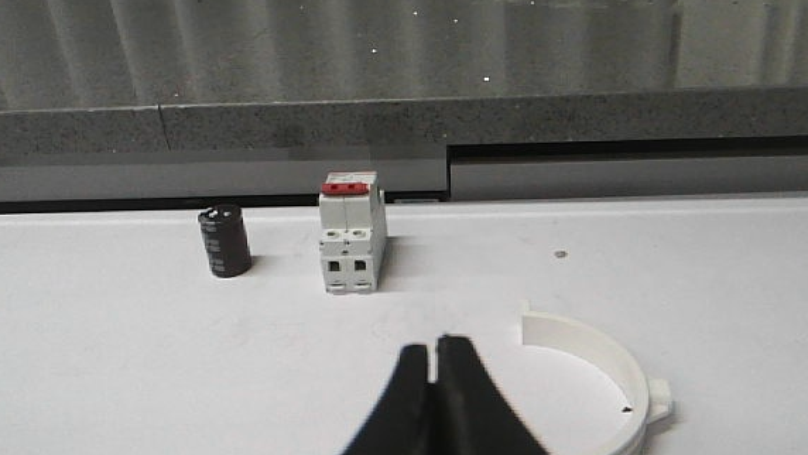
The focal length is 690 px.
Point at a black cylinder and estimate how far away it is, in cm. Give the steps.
Location: (225, 242)
Opposite edges: (217, 205), (233, 277)
Apparent span = sqrt((233 - 217)**2 + (277 - 205)**2) = 74 px
Actual span ~ 5.3 cm
Distance from the camera = focal length * actual span / apparent span = 690 * 5.3 / 74 = 49.4 cm
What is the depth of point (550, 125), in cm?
54.6
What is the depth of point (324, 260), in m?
0.47
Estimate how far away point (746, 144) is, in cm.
56.8
